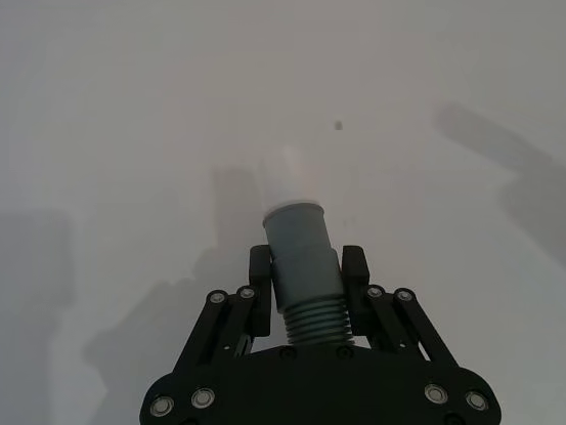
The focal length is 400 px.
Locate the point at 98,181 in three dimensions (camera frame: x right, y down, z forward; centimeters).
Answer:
(-10.1, -1.7, 22.2)

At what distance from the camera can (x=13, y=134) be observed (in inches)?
8.98

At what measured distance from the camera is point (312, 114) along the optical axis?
0.264 meters

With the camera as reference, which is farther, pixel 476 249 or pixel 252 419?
pixel 476 249

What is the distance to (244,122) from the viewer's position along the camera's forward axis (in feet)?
0.832

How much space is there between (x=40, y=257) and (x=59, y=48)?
0.466ft

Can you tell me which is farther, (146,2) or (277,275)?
(146,2)

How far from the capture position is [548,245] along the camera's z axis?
9.64 inches

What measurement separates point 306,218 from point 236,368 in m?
0.073

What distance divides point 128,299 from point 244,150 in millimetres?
106

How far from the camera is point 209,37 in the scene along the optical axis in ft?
0.926

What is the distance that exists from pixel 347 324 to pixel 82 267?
132mm

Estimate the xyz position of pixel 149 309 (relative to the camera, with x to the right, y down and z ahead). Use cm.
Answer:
(-6.4, 4.7, 19.5)

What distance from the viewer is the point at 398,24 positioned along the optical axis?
1.057 ft

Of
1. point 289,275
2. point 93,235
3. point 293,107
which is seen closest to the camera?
point 289,275

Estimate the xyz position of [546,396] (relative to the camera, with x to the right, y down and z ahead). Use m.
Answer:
(0.134, 0.094, 0.200)

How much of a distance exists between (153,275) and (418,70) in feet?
0.779

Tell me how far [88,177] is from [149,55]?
0.098m

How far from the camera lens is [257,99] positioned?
0.264 meters

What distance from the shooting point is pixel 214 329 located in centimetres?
14.0

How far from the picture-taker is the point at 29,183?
0.708 ft

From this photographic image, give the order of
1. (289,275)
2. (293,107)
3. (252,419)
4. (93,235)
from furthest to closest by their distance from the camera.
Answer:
(293,107), (93,235), (289,275), (252,419)

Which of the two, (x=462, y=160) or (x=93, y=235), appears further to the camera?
(x=462, y=160)
